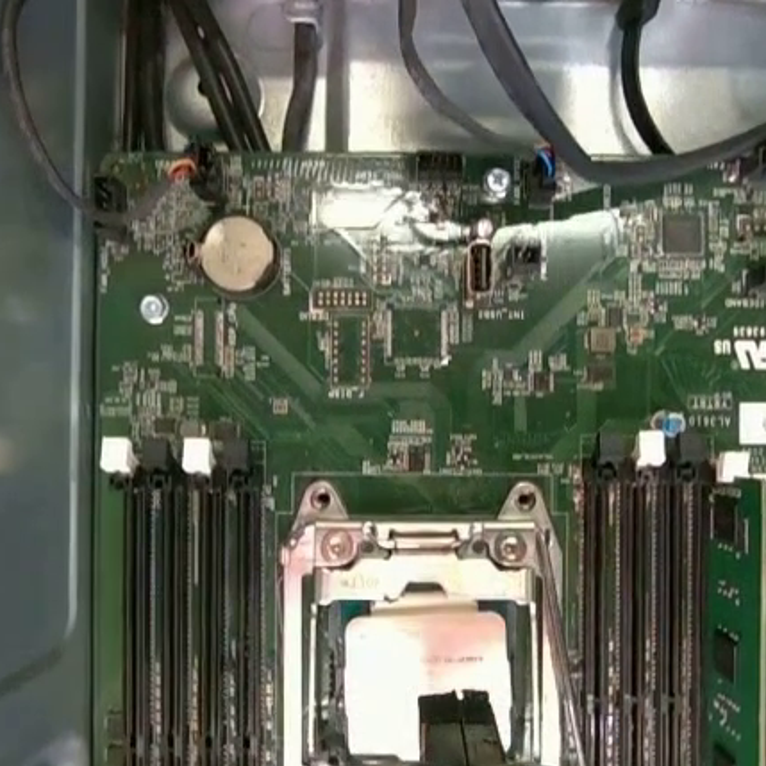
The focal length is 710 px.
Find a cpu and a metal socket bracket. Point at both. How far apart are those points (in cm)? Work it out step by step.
Cpu: at (393, 665), depth ~ 18.5 cm
Metal socket bracket: at (420, 536), depth ~ 18.9 cm
Difference in the image plane ~ 3.4 cm
Depth difference = 18.9 - 18.5 = 0.4 cm
Straight-line distance = sqrt(difference in the image plane**2 + depth difference**2) = sqrt(3.4**2 + 0.4**2) = 3.4 cm
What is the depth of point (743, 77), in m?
0.211
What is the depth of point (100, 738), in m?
0.191
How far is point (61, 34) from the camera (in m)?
0.178
